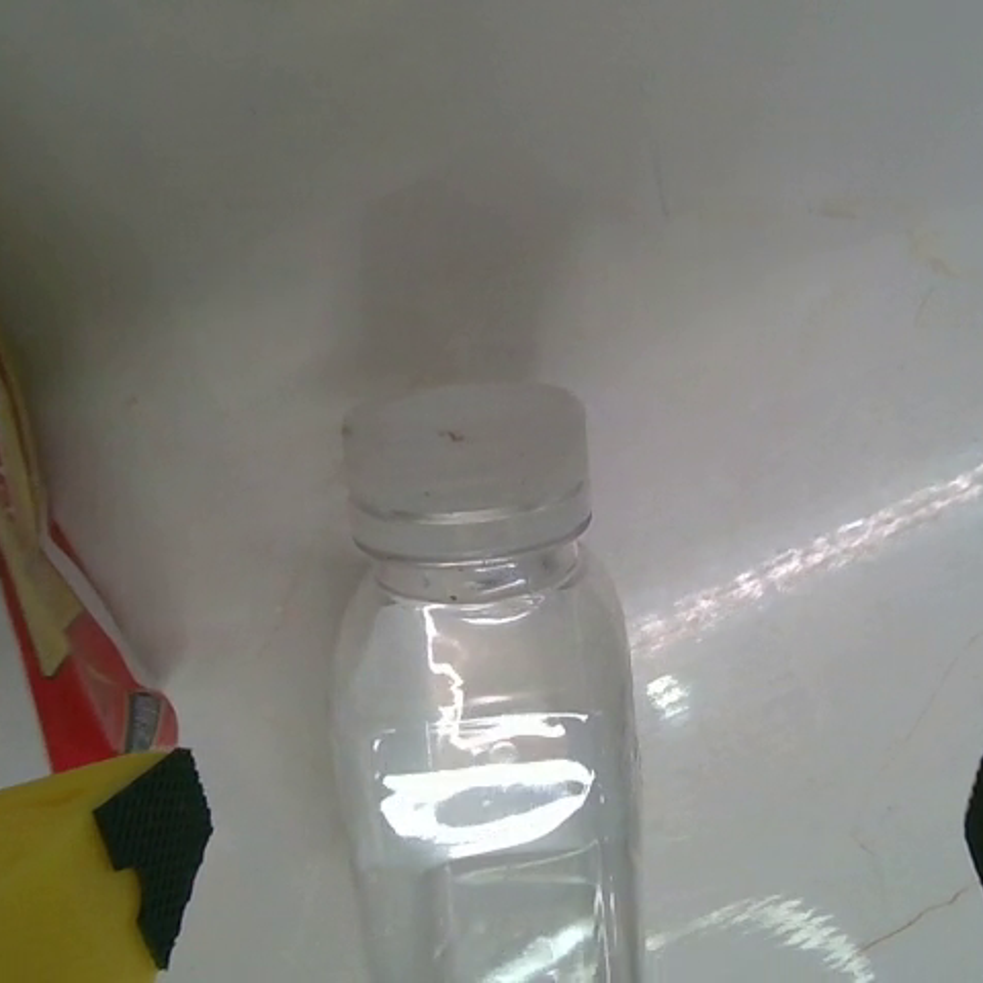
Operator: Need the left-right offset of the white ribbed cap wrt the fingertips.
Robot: 16 mm to the left.
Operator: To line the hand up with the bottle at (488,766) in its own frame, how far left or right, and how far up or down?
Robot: 21 mm to the left and 69 mm down.
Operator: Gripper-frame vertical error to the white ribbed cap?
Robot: 24 mm up.
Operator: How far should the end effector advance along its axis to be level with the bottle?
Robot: About 74 mm.
